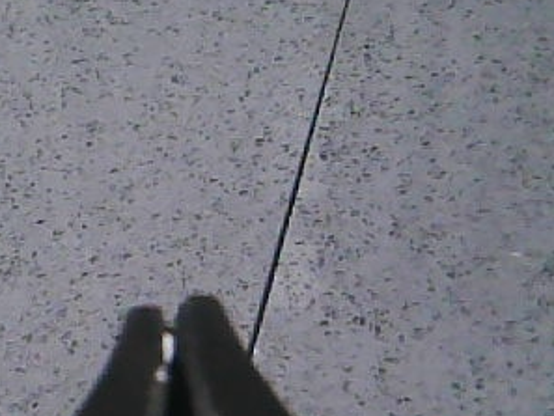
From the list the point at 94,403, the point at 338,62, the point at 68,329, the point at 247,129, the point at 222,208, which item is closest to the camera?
the point at 94,403

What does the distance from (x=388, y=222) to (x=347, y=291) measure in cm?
3.1

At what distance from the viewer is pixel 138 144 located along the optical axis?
33.7 cm

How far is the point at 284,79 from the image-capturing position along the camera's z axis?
36.0cm

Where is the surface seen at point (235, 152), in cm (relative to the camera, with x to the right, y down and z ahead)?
(-1.5, -2.0, 33.6)

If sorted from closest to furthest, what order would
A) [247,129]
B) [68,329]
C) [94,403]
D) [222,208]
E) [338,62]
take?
1. [94,403]
2. [68,329]
3. [222,208]
4. [247,129]
5. [338,62]

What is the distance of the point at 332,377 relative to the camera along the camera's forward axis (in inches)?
11.19

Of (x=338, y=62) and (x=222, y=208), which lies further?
(x=338, y=62)

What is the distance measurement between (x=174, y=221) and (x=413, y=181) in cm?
8.5

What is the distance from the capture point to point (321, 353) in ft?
0.95

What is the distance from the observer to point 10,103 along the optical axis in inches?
13.70

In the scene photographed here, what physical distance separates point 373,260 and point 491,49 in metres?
0.11

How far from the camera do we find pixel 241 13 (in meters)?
0.38

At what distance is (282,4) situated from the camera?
38.7 centimetres

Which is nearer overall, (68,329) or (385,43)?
(68,329)

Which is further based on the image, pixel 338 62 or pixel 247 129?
pixel 338 62

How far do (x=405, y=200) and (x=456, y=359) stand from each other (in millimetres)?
60

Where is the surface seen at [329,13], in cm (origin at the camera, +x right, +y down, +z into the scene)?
(2.2, -8.1, 38.3)

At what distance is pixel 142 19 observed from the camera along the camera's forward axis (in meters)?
0.38

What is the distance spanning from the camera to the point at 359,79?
0.36 metres

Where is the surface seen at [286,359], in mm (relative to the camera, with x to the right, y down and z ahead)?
(2, 45, 287)

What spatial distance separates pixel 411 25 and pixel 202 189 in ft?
0.39

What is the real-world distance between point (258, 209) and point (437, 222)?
2.36 inches
